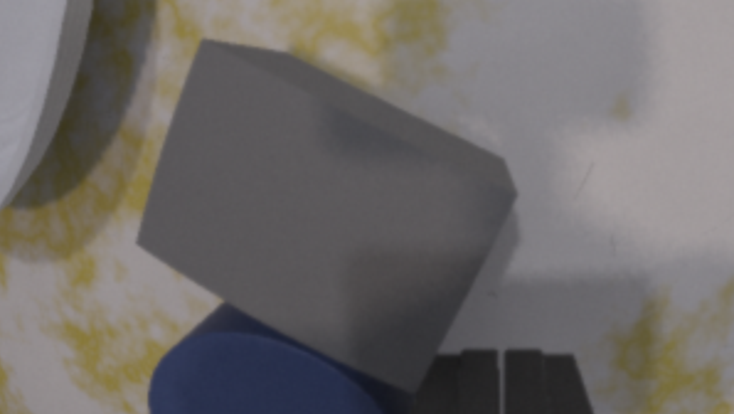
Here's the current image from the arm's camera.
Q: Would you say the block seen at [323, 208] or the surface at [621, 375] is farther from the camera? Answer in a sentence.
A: The surface at [621, 375] is deeper.
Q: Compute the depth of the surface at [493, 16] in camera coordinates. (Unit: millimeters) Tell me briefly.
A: Roughly 90 mm from the viewpoint.
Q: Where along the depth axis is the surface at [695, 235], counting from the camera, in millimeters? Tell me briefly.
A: Maybe 91 mm.
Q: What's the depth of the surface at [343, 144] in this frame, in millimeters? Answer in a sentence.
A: The depth is 67 mm.
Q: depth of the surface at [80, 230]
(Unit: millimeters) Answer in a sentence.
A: It's roughly 122 mm from the lens.
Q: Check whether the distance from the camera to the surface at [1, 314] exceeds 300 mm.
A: no
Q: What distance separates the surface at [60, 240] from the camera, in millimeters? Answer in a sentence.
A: I'd estimate 124 mm.
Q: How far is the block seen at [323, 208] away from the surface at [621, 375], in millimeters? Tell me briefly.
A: roughly 78 mm
